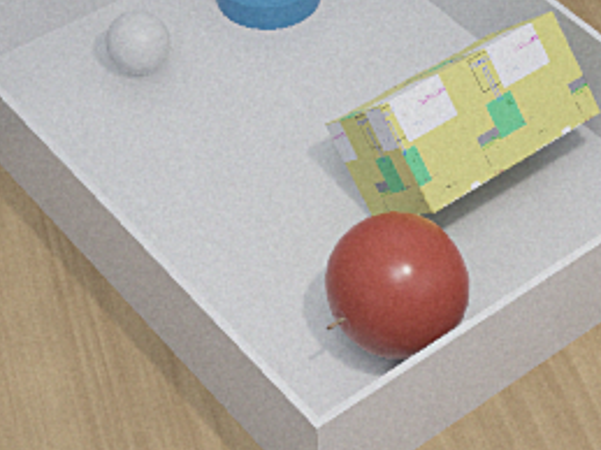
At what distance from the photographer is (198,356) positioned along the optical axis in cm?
86.6

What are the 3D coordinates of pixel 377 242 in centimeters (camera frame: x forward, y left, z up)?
(84.0, -3.9, -0.9)

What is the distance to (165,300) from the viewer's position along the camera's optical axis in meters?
0.86

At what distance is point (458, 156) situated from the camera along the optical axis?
89.3cm

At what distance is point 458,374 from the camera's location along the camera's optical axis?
0.83 m

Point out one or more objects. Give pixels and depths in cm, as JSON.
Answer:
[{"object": "box", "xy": [465, 119], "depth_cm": 89.7}]

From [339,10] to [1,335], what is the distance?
0.32 m

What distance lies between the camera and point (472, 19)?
1050 millimetres

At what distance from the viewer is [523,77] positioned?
913mm

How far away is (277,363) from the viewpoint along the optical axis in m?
0.89

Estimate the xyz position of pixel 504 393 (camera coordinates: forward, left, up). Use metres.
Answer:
(0.870, -0.110, -0.091)

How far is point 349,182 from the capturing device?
0.97 metres
